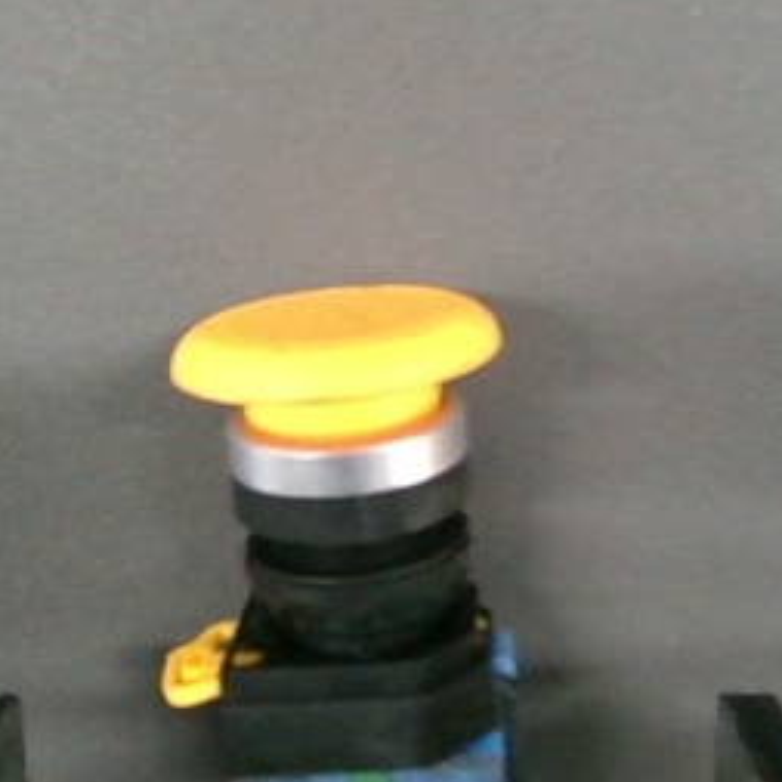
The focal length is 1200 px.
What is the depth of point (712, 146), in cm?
15.9
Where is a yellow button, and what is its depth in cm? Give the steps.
Location: (338, 366)
Endpoints: (175, 380), (492, 353)
Size in pixels = sqrt((492 - 175)^2 + (380 - 353)^2) = 318 px
Actual size ≈ 3.9 cm
Depth = focal length * actual size / size in pixels = 1200 * 3.9 / 318 = 14.7 cm
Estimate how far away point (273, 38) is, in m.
0.158
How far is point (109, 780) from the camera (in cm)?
17.6
